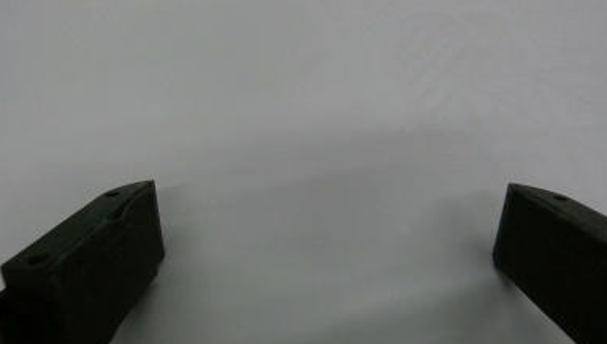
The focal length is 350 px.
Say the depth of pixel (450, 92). 0.136m
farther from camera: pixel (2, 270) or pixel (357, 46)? pixel (357, 46)
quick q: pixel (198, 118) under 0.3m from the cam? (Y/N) Y
